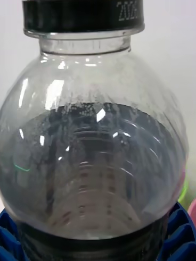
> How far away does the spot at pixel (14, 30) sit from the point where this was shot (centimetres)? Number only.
68.2
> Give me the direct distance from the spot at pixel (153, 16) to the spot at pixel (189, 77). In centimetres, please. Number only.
13.0
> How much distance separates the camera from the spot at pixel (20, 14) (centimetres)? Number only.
62.5
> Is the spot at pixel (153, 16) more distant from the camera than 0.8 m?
no
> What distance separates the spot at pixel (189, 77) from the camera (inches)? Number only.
14.6
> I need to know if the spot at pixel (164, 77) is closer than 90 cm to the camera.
yes
